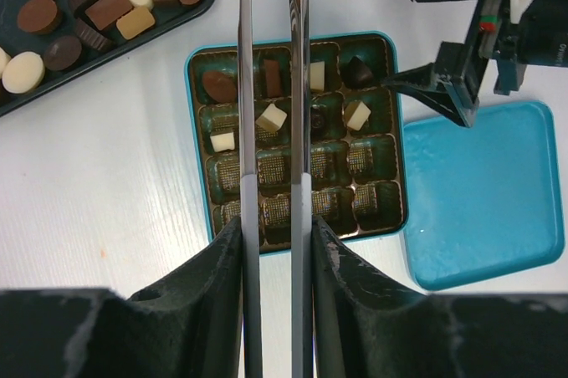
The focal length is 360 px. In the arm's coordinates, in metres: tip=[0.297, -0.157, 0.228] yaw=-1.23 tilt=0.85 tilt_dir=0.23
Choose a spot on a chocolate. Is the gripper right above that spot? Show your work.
Chocolate: at (113, 6)
Spot straight below the gripper: (253, 189)
Error right in the image ≈ -0.125 m
Error up in the image ≈ 0.166 m
Image right, in the arm's axes = (cos(yaw), sin(yaw)) = (cos(-1.23), sin(-1.23)) = (0.334, -0.942)
Image up, in the arm's axes = (-sin(yaw), cos(yaw)) = (0.942, 0.334)
Move = error right × image right + error up × image up = -0.125 × (0.334, -0.942) + 0.166 × (0.942, 0.334) = (0.115, 0.173) m
Target = tip + move = (0.297, -0.157) + (0.115, 0.173) = (0.412, 0.016) m
Distance to move = √(0.115² + 0.173²) = 0.208 m
Lined up (within 0.02 m)? 0.208 ≥ 0.02, so no
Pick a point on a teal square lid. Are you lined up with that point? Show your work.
Teal square lid: at (484, 233)
Spot straight below the gripper: (253, 189)
Error right in the image ≈ 0.256 m
Error up in the image ≈ -0.053 m
Image right, in the arm's axes = (cos(yaw), sin(yaw)) = (cos(-1.23), sin(-1.23)) = (0.334, -0.942)
Image up, in the arm's axes = (-sin(yaw), cos(yaw)) = (0.942, 0.334)
Move = error right × image right + error up × image up = 0.256 × (0.334, -0.942) + (-0.053) × (0.942, 0.334) = (0.036, -0.259) m
Target = tip + move = (0.297, -0.157) + (0.036, -0.259) = (0.333, -0.416) m
Distance to move = √(0.036² + (-0.259)²) = 0.261 m
Lined up (within 0.02 m)? 0.261 ≥ 0.02, so no
